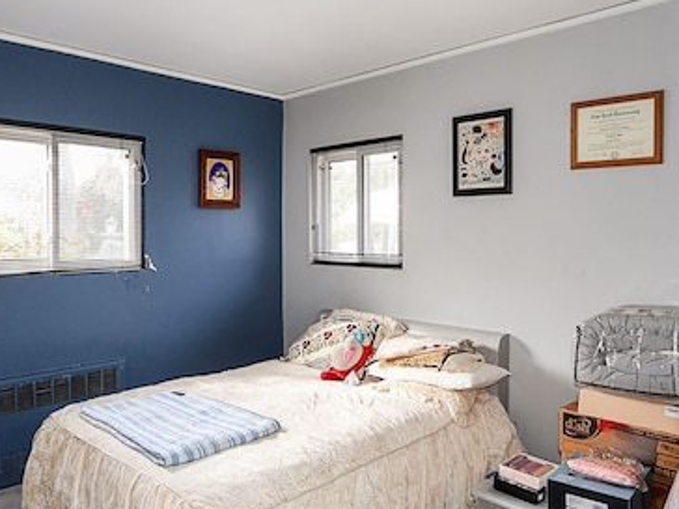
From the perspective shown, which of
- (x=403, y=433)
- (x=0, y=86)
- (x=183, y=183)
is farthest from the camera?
(x=183, y=183)

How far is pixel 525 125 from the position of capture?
3451 mm

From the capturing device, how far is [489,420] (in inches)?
124

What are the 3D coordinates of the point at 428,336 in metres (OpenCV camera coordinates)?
(0.53, 0.51, 3.61)

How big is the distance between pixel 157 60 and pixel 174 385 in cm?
213

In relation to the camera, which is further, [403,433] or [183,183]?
[183,183]

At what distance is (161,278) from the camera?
13.0 ft

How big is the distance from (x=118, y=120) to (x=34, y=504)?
237cm

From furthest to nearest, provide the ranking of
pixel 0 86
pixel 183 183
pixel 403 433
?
pixel 183 183 > pixel 0 86 > pixel 403 433

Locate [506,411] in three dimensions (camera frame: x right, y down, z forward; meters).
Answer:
(0.97, 0.92, 3.48)

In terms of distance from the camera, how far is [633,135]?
3062mm

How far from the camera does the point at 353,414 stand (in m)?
2.75

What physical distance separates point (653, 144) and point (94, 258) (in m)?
3.28

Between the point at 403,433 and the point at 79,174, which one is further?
the point at 79,174

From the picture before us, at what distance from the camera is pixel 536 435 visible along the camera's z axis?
3.42m

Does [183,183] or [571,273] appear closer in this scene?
[571,273]

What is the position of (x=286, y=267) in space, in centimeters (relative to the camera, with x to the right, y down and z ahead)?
(-46, 11, 482)

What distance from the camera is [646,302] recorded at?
3040mm

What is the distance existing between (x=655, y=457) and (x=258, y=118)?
11.4 ft

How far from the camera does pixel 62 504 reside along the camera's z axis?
95.1 inches

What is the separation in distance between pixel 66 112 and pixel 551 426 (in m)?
3.44

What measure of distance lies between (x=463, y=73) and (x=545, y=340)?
1.69 meters

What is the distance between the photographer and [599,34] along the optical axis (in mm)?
3173
